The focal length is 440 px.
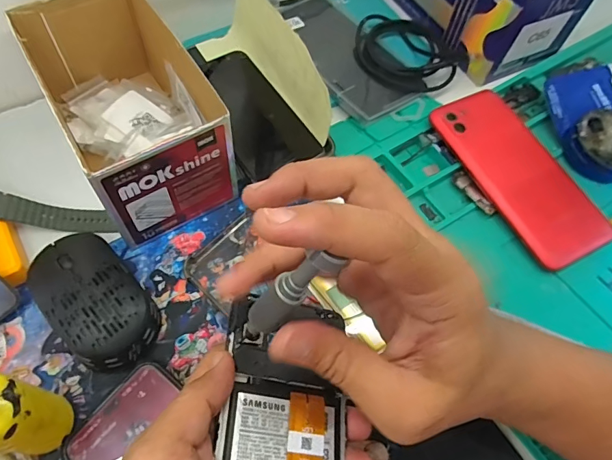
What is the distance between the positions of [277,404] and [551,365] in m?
0.138

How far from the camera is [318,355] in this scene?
0.194 m

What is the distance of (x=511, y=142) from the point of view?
0.396m

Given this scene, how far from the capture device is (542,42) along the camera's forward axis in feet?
1.451

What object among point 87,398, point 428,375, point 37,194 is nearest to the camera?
point 428,375

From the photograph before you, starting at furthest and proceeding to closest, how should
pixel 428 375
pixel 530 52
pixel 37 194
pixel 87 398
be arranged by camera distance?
1. pixel 530 52
2. pixel 37 194
3. pixel 87 398
4. pixel 428 375

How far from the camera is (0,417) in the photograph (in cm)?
20.1

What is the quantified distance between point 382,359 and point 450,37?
0.372 metres

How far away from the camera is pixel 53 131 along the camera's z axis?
1.319 feet

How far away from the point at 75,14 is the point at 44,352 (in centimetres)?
26.7

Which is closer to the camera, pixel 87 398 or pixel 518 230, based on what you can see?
pixel 87 398

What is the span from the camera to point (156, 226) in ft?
1.077

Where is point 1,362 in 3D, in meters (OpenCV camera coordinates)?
(-0.207, 0.090, 0.282)

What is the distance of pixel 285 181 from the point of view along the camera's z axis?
0.197m

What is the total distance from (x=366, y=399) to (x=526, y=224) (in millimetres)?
235

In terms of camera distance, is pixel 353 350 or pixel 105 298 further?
pixel 105 298

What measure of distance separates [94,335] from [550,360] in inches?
10.22

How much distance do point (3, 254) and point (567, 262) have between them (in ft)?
1.379

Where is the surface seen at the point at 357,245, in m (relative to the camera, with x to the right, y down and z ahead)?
(0.017, 0.006, 0.157)

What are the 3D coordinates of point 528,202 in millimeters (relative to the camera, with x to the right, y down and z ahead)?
(173, -21, 367)

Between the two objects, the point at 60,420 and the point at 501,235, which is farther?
the point at 501,235

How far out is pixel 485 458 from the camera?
0.286 m

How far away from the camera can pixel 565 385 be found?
0.223 m
